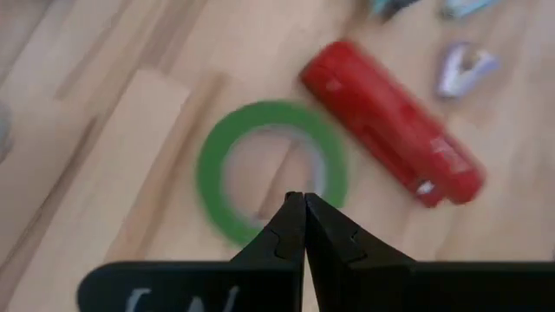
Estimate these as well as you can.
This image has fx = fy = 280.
- Along the image's horizontal, which way should someone push the green tape roll at (264, 113) to move it toward the red stapler at (349, 81), left or right?
- right
- To swap the places of the green tape roll at (264, 113) and the red stapler at (349, 81), which way in the image must the green tape roll at (264, 113) move, left or right?
- right
